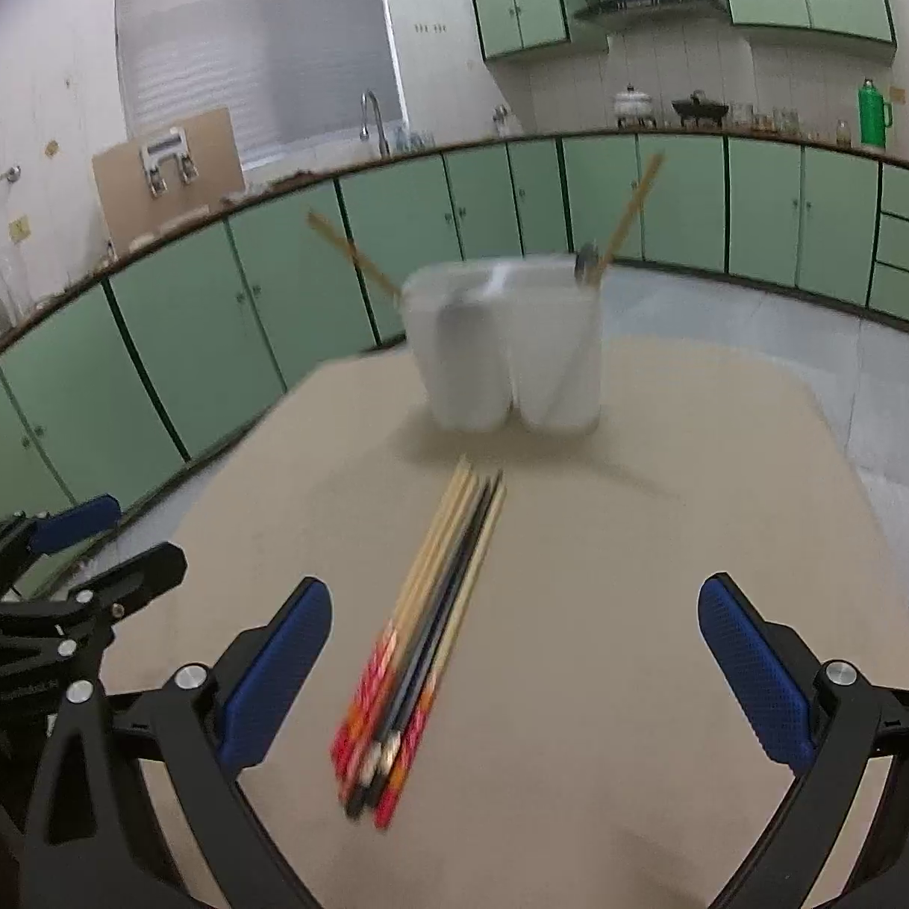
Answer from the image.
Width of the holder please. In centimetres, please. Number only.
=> 14.3
